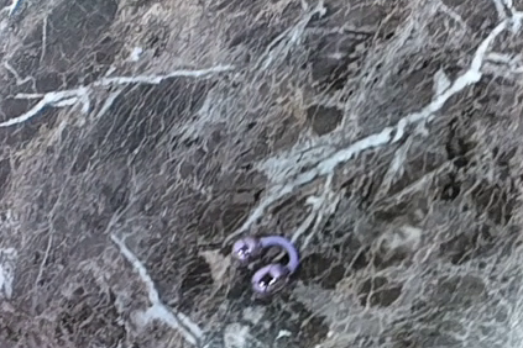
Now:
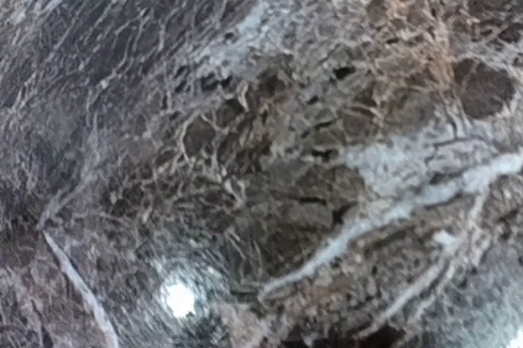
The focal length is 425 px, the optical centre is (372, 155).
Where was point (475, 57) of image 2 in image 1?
[317, 103]
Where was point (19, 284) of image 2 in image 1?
[95, 267]
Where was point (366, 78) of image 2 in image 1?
[262, 126]
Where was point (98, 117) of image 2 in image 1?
[135, 168]
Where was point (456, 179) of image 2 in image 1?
[314, 168]
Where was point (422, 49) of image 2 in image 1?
[289, 105]
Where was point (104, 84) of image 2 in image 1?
[136, 151]
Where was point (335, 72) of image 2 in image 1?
[247, 126]
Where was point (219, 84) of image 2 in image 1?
[193, 142]
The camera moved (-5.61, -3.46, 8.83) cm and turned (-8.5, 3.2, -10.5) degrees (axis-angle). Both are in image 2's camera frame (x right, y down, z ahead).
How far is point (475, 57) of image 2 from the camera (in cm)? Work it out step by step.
In image 1: (317, 103)
Lens distortion: small
Without the rotation = (317, 103) rotated by (8.5, -3.2, 10.5) degrees = (307, 25)
Disparity in x = 307 − 475 = -168 px
Pixels from centre = 307 − 372 = -65 px
Depth = (focal length × move right − pixels from centre × move ahead) / disparity = (425 × (-5.61) − (-65) × 8.83) / (-168) = (-2384.25 − (-573.95)) / (-168) = -1810.3 / (-168) = 10.8 cm
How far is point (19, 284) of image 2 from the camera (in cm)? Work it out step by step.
In image 1: (95, 267)
Lens distortion: too large to triangulate
Depth by eye ≈ 8.9 cm
